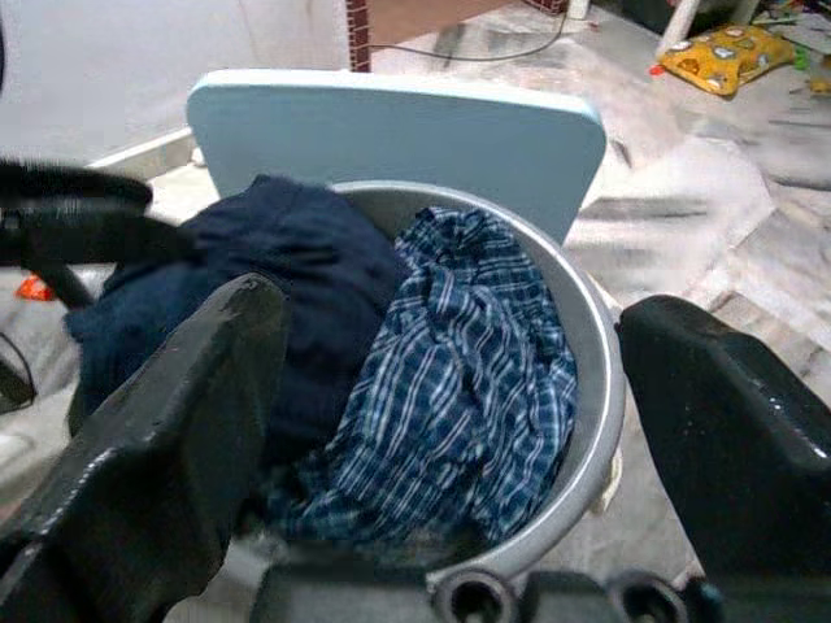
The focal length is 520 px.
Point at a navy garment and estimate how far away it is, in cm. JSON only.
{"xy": [290, 232], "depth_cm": 39.7}
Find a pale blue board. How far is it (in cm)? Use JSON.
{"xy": [521, 148], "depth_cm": 48.5}
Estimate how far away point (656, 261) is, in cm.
120.0
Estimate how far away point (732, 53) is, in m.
1.586
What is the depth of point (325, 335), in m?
0.346
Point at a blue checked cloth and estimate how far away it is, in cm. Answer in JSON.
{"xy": [448, 444], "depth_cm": 34.3}
